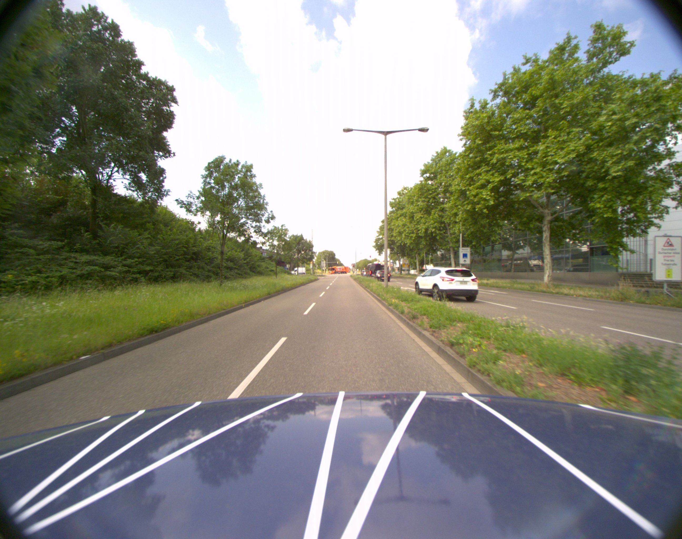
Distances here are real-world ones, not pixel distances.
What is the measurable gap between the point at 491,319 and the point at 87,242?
65.2 ft

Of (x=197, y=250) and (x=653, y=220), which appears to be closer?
(x=653, y=220)

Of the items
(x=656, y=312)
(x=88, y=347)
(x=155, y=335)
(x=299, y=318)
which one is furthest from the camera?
(x=656, y=312)

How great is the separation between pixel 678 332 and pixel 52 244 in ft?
81.8

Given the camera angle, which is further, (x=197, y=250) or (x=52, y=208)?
(x=197, y=250)

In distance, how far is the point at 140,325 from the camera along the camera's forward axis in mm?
6105

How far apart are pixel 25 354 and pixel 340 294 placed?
43.8 feet

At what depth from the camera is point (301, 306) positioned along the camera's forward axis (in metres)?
11.3

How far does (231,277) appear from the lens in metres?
20.4

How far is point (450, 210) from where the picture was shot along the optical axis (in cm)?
3200

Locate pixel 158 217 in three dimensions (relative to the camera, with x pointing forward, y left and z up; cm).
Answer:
(2028, 1560, 459)

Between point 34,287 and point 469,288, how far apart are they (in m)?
15.6

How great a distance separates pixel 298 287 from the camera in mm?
23307

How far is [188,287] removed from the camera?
15.0 m

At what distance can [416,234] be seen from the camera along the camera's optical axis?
95.1 feet

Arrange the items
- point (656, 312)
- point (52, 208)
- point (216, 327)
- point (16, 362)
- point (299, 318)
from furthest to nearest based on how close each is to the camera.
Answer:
point (52, 208)
point (656, 312)
point (299, 318)
point (216, 327)
point (16, 362)

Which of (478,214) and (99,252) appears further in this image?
(478,214)

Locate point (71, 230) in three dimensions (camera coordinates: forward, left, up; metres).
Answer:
(13.39, 15.15, 2.32)

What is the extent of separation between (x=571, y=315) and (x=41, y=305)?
1771cm

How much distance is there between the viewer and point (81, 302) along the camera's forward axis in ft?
28.3

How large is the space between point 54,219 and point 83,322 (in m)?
10.5

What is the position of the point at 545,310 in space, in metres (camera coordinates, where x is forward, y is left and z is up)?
(10.03, -8.49, -1.60)

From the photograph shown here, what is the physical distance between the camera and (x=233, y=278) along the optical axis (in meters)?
20.5
